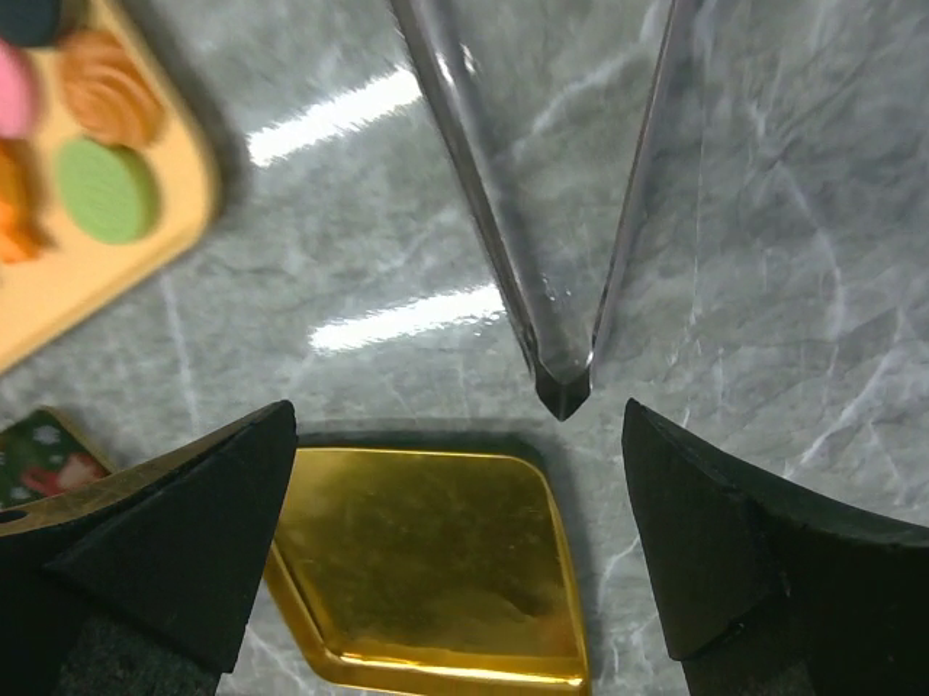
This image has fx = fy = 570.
Q1. Viewed in portrait after a clockwise quarter-turn, does the orange cookie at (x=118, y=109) lie toward the bottom or top?
A1. top

Q2. Which way should the wrist camera pan, left or right, to push the orange cookie out of the image soonest?
A2. right

Q3. To retreat from the yellow tray at (x=79, y=274), should a gripper at the image's centre head right or left in the picture?
A3. right

